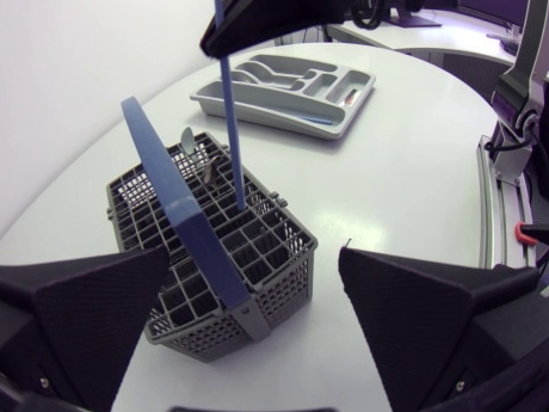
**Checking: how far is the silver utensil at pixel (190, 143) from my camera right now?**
11.8 inches

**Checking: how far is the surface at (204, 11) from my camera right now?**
31.4 inches

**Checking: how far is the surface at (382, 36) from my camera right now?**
35.4 inches

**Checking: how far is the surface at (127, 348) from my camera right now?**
2.6 inches

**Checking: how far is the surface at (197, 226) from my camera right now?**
4.9 inches

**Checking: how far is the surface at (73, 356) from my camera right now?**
1.6 inches

